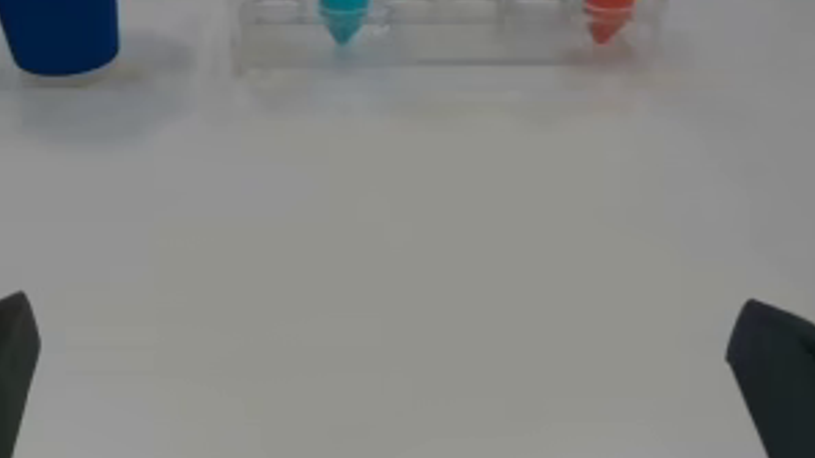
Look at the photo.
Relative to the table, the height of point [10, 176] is 0.0 cm.
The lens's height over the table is 22.6 cm.
